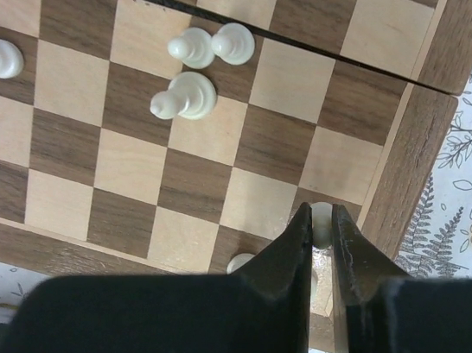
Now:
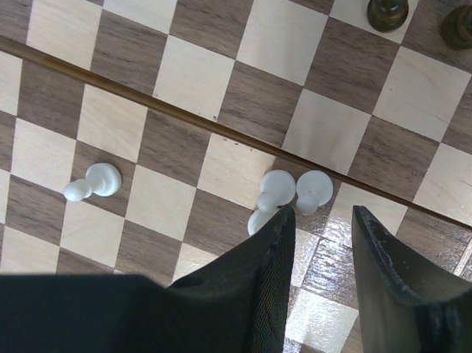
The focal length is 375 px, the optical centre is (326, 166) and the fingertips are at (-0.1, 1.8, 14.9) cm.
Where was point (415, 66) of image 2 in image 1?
out of view
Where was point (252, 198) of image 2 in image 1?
[171, 66]
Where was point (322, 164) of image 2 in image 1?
[242, 19]
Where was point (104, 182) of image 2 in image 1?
[0, 58]
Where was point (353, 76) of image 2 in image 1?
out of view
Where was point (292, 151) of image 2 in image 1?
[208, 7]
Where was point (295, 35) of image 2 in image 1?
out of view
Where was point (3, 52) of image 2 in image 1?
out of view
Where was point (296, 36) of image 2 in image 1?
out of view
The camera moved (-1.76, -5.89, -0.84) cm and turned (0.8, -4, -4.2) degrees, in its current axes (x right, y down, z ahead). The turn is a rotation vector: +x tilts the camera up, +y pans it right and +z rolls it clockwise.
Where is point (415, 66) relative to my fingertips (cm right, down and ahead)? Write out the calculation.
In image 1: out of view, so can't triangulate
Depth by eye ≈ 14.9 cm
Right of the camera = (x - centre x) · depth / focal length = (415 - 326) · 14.9 / 375 = 3.5 cm
Down from the camera = (y - centre y) · depth / focal length = (66 - 166) · 14.9 / 375 = -4.0 cm
Offset = (right, down, depth) - fingertips = (3.5, -4.0, 14.9) - (-0.1, 1.8, 14.9) = (3.6, -5.8, 0.0) cm
Would closing now pinch that exact spot? no
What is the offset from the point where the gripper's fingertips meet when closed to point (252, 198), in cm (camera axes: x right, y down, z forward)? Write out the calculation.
In image 1: (171, 66)
Lens distortion: small
Without the rotation = (171, 66) rotated by (-0.8, 4, 4.2) degrees = (209, 64)
Disparity in y = 64 - 198 = -134 px
Pixels from centre = 64 - 166 = -102 px
Depth = (focal length · move down - pixels from centre · move ahead) / disparity = (375 · (-5.89) - (-102) · (-0.84)) / (-134) = (-2208.75 - 85.68) / (-134) = -2294.43 / (-134) = 17.1 cm
Right of the camera = (x - centre x) · depth / focal length = (252 - 326) · 17.1 / 375 = -3.4 cm
Down from the camera = (y - centre y) · depth / focal length = (198 - 166) · 17.1 / 375 = 1.5 cm
Offset = (right, down, depth) - fingertips = (-3.4, 1.5, 17.1) - (-0.1, 1.8, 14.9) = (-3.3, -0.3, 2.2) cm
Would closing now pinch that exact spot? no
